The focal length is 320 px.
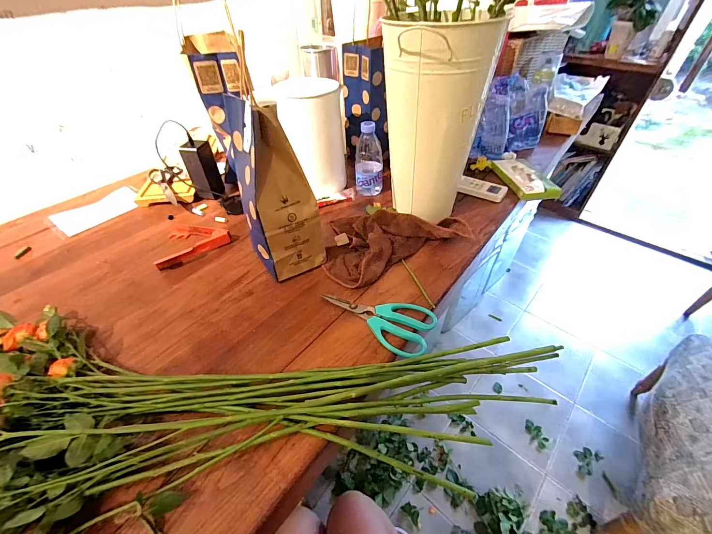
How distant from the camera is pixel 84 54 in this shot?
3.461 ft

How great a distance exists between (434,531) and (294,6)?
81.93 inches

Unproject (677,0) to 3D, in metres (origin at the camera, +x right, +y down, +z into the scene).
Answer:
(1.395, -1.156, 1.370)

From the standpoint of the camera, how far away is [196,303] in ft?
1.730

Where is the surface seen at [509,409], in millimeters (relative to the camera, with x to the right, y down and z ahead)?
(543, 505, 1116)

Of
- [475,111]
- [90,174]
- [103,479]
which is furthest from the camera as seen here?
[90,174]

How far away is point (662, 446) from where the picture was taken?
2.374 ft

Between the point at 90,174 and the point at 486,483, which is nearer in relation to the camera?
the point at 486,483

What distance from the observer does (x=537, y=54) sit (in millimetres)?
986

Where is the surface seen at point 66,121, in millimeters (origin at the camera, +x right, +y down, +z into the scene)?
(-989, -498, 1079)

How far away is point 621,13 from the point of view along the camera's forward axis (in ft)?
4.523

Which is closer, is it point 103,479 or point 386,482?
point 103,479

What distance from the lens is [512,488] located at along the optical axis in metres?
0.948

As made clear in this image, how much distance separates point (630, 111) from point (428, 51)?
1.768 m

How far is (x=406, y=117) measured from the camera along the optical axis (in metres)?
0.536

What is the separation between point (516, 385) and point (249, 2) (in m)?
1.918

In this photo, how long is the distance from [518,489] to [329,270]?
927 millimetres

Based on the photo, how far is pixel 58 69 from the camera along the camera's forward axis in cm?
102.6

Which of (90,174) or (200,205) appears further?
(90,174)

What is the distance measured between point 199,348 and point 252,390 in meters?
0.137

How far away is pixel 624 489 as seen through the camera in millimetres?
933

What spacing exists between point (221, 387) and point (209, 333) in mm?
119

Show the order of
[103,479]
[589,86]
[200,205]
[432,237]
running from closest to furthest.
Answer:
[103,479], [432,237], [200,205], [589,86]
